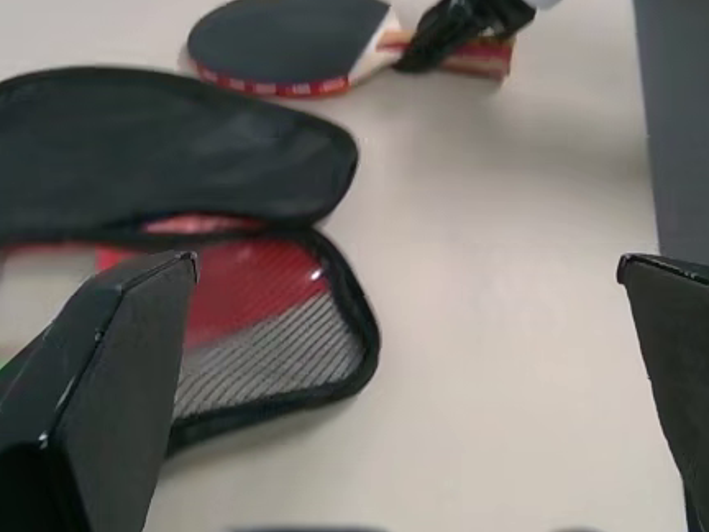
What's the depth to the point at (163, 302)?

around 9.1 centimetres

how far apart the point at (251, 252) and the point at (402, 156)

around 11.4 centimetres

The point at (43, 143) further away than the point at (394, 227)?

yes

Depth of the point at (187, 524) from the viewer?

around 24.8 centimetres

